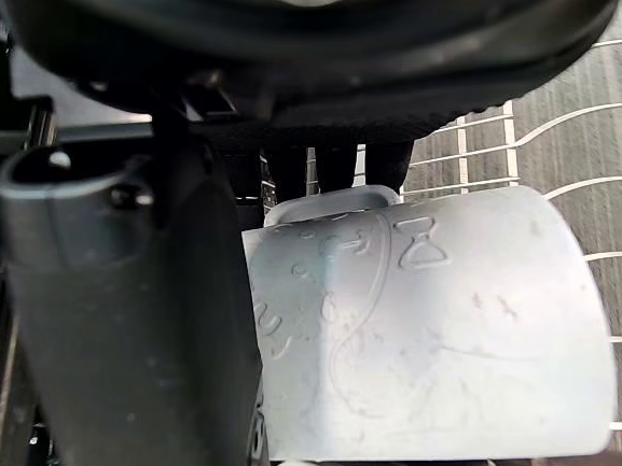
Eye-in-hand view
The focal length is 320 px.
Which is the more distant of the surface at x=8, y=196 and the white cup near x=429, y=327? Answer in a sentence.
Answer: The white cup near x=429, y=327 is further away.
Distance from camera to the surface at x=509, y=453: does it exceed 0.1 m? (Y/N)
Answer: N
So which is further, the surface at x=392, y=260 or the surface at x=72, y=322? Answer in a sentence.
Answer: It would be the surface at x=392, y=260.
